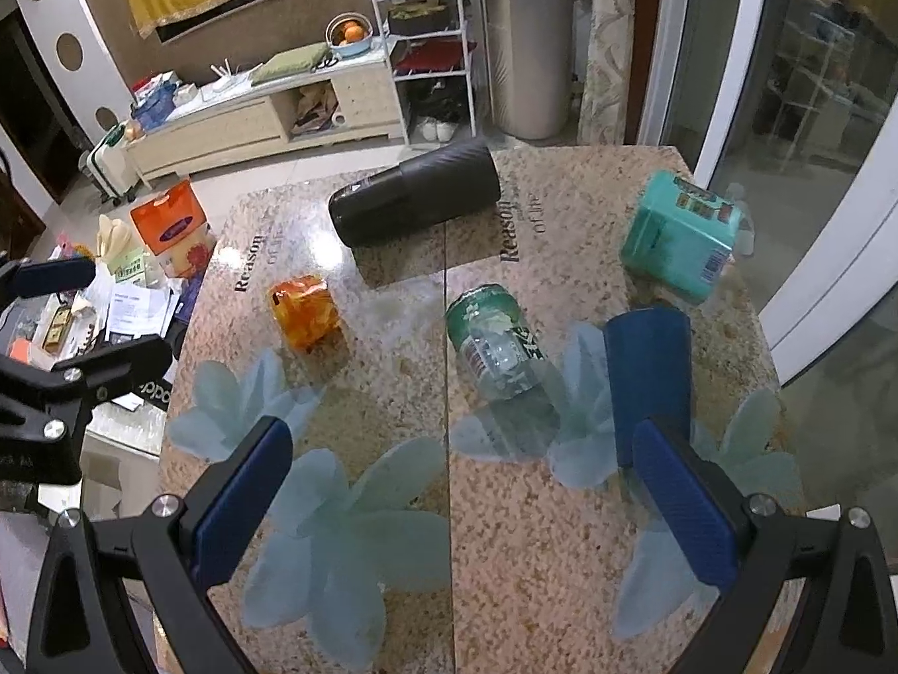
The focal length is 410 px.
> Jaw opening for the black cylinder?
It measures about 0.072 meters.
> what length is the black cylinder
Best guess, 0.174 meters.
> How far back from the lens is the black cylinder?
Around 0.392 meters.
